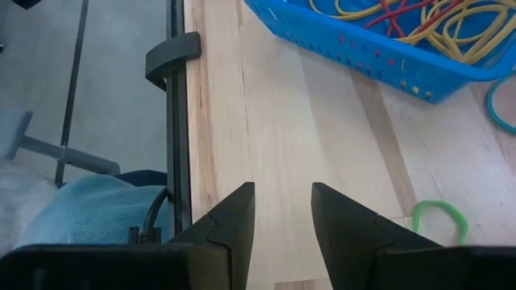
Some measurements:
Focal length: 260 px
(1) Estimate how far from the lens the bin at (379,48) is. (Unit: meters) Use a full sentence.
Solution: The bin at (379,48) sits 0.121 metres from the camera.
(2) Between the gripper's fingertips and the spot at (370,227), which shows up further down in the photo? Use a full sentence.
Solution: In the photo, the spot at (370,227) appears further down.
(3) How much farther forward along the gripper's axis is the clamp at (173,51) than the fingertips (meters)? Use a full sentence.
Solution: Along the tool axis, the clamp at (173,51) sits beyond the tool tip by 0.150 metres.
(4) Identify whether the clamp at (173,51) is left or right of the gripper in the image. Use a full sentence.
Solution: Measured against the claw, the clamp at (173,51) lies left.
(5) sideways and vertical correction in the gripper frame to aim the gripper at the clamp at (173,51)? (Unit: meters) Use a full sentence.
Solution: The in-plane displacement from the gripper axis to the clamp at (173,51) amounts to 0.086 metres to the left and 0.053 metres up.
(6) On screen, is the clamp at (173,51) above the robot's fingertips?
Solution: Yes.
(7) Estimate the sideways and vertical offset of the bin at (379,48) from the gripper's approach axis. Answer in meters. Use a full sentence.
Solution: To line the gripper up with the bin at (379,48) in its own frame, it should move 0.046 metres to the right and 0.056 metres up.
